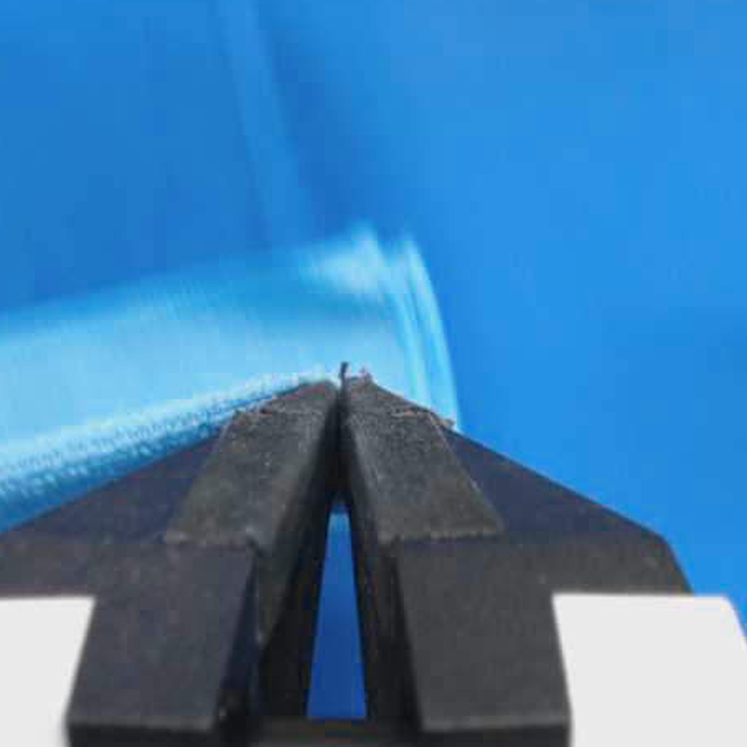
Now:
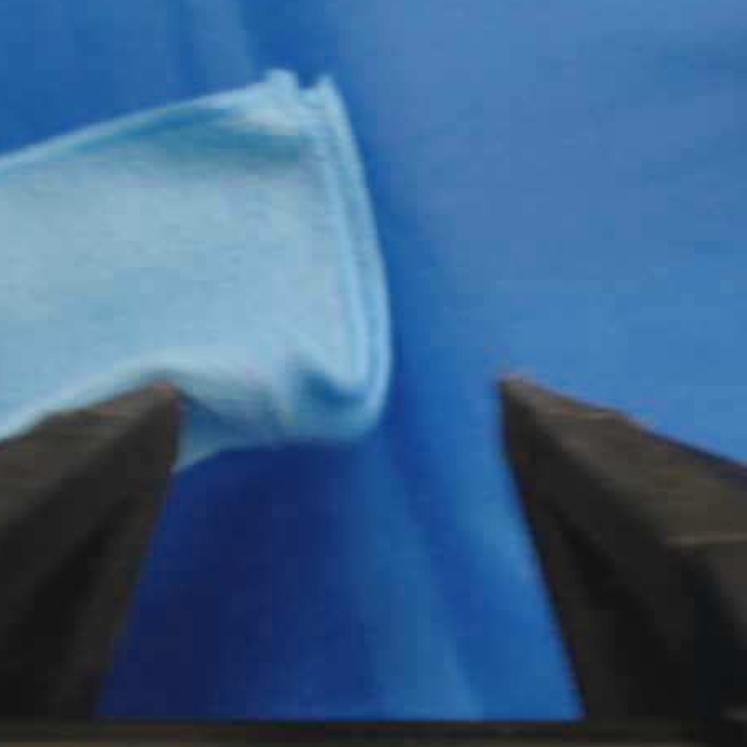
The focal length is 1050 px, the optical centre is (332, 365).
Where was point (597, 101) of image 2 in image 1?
[601, 341]
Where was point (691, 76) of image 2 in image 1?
[696, 319]
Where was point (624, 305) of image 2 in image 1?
hidden
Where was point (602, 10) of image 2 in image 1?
[606, 245]
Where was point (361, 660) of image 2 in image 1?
out of view
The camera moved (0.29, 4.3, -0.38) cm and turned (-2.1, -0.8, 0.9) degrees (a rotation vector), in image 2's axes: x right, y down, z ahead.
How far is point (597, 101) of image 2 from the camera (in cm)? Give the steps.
Match in image 1: (601, 341)
Lens distortion: small
Without the rotation = (601, 341) rotated by (2.1, 0.8, -0.9) degrees = (616, 298)
Disparity in y = 298 - 101 = 197 px
Pixels from centre = 298 - 365 = -67 px
Depth = (focal length * move down - pixels from centre * move ahead) / disparity = (1050 * 4.3 - (-67) * (-0.38)) / 197 = (4515 - 25.46) / 197 = 4489.54 / 197 = 22.8 cm
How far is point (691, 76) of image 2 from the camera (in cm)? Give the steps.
Match in image 1: (696, 319)
Lens distortion: small
Without the rotation = (696, 319) rotated by (2.1, 0.8, -0.9) degrees = (712, 274)
Disparity in y = 274 - 76 = 198 px
Pixels from centre = 274 - 365 = -91 px
Depth = (focal length * move down - pixels from centre * move ahead) / disparity = (1050 * 4.3 - (-91) * (-0.38)) / 198 = (4515 - 34.58) / 198 = 4480.42 / 198 = 22.6 cm
